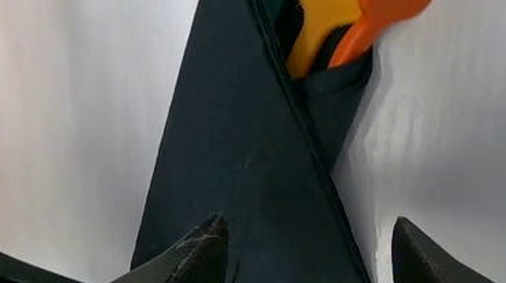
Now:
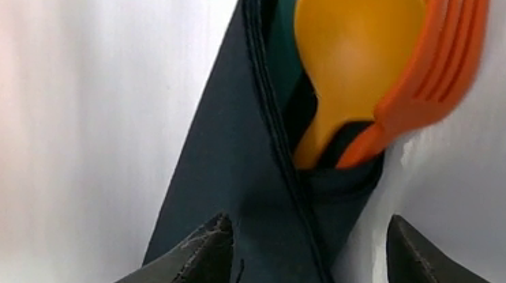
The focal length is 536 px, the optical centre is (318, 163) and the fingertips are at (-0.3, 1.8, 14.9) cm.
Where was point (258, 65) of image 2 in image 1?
out of view
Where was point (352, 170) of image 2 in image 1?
[344, 68]
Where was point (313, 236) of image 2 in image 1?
[311, 140]
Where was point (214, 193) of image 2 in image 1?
[212, 111]
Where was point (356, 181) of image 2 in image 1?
[349, 78]
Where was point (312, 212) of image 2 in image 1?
[308, 116]
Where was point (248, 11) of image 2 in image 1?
out of view
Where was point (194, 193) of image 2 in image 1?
[192, 116]
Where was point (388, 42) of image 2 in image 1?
out of view
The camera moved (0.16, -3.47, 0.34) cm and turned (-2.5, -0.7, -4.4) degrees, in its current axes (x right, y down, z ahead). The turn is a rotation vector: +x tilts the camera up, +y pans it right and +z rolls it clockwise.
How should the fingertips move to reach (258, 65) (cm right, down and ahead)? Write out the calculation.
Same point in image 1: out of view, so can't triangulate
Depth by eye ≈ 14.7 cm
Right of the camera = (x - centre x) × depth / focal length = (258 - 318) × 14.7 / 536 = -1.6 cm
Down from the camera = (y - centre y) × depth / focal length = (65 - 163) × 14.7 / 536 = -2.7 cm
Offset = (right, down, depth) - fingertips = (-1.6, -2.7, 14.7) - (-0.3, 1.8, 14.9) = (-1.3, -4.5, -0.2) cm
Between the fingers? no
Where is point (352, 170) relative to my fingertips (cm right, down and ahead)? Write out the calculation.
Same point in image 1: (344, 68)
Lens distortion: small
Without the rotation = (344, 68) rotated by (2.5, 0.7, 4.4) degrees = (359, 46)
Disparity in y = 46 - 170 = -124 px
Pixels from centre = 46 - 163 = -117 px
Depth = (focal length × move down - pixels from centre × move ahead) / disparity = (536 × (-3.47) - (-117) × 0.34) / (-124) = (-1859.92 - (-39.78)) / (-124) = -1820.14 / (-124) = 14.7 cm
Right of the camera = (x - centre x) × depth / focal length = (352 - 318) × 14.7 / 536 = 0.9 cm
Down from the camera = (y - centre y) × depth / focal length = (170 - 163) × 14.7 / 536 = 0.2 cm
Offset = (right, down, depth) - fingertips = (0.9, 0.2, 14.7) - (-0.3, 1.8, 14.9) = (1.2, -1.6, -0.2) cm
Between the fingers? maybe
